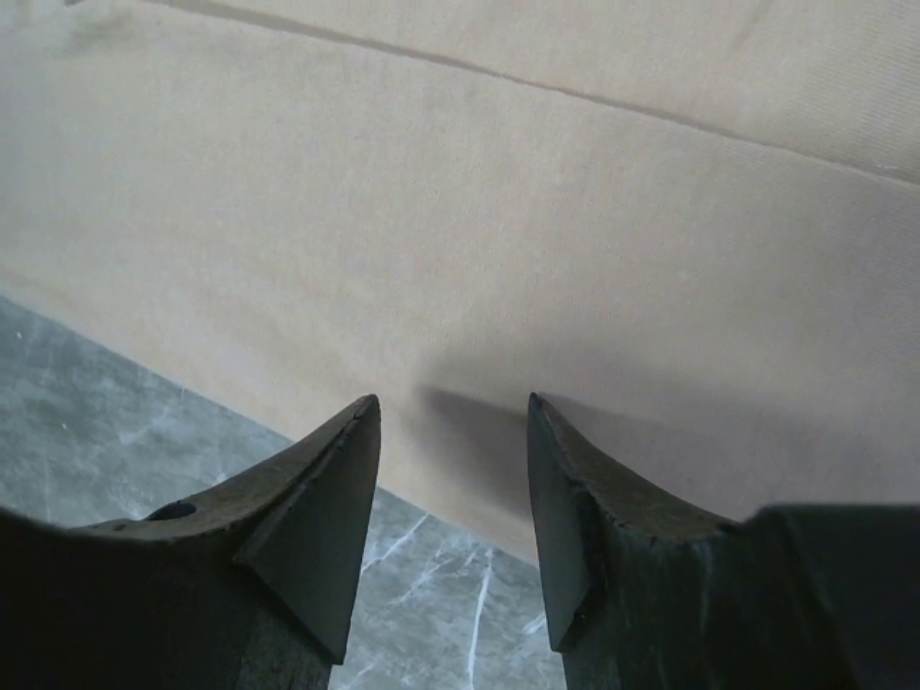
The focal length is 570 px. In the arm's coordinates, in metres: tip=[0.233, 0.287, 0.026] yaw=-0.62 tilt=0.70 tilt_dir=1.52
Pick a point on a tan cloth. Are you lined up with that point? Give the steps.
Tan cloth: at (289, 219)
Going straight down, the gripper lands at: (474, 393)
Gap right in the image ~ -0.060 m
Gap up in the image ~ 0.048 m
Image right, in the arm's axes = (cos(yaw), sin(yaw)) = (cos(-0.62), sin(-0.62)) = (0.814, -0.581)
Image up, in the arm's axes = (-sin(yaw), cos(yaw)) = (0.581, 0.814)
Move = gap right * image right + gap up * image up = -0.060 * (0.814, -0.581) + 0.048 * (0.581, 0.814) = (-0.021, 0.074) m
Target = tip + move = (0.233, 0.287) + (-0.021, 0.074) = (0.212, 0.361) m
Length of the move = sqrt((-0.021)**2 + 0.074**2) = 0.077 m
Lined up (within 0.02 m)? 0.077 >= 0.02, so no
